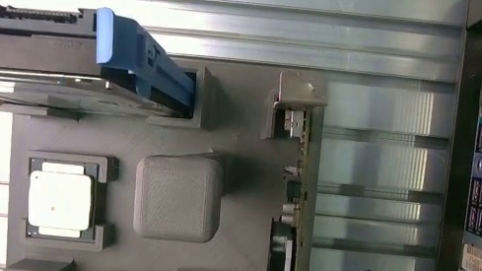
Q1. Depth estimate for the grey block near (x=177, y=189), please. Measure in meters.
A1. 0.133m

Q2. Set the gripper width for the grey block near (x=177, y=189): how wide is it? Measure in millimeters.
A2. 29mm

